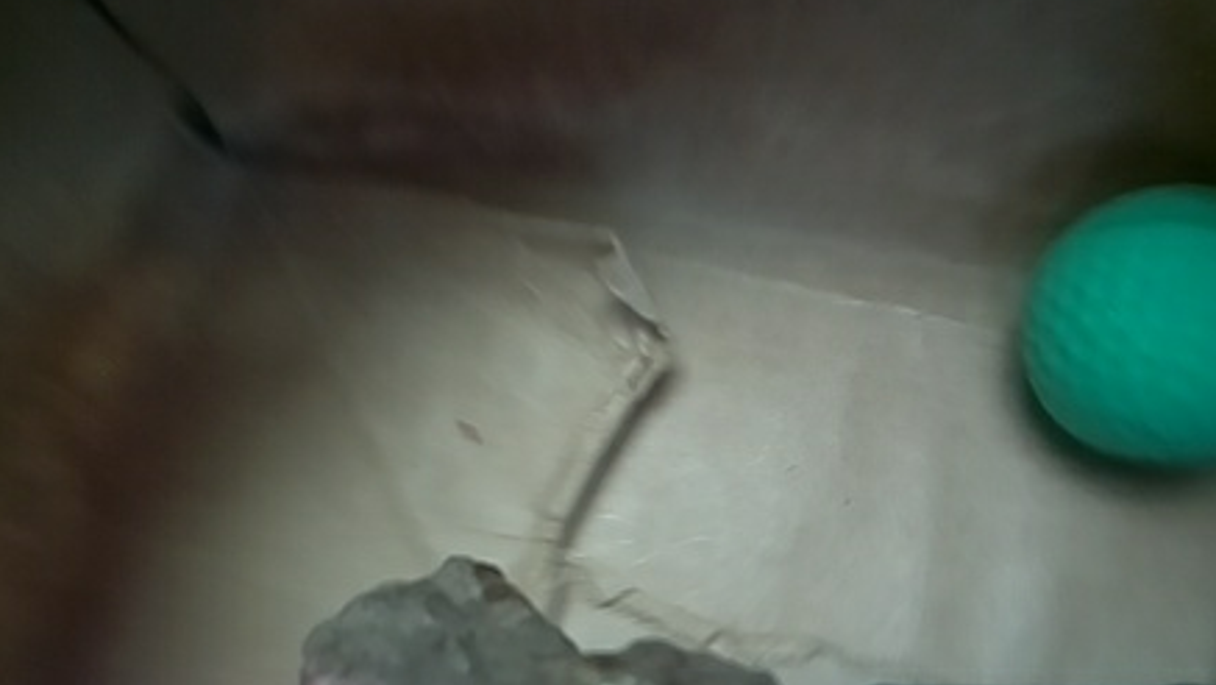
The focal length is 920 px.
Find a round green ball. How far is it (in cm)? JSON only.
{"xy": [1181, 307], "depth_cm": 11.7}
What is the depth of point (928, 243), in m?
0.154
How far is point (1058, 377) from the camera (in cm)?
13.3
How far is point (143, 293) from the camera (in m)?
0.172
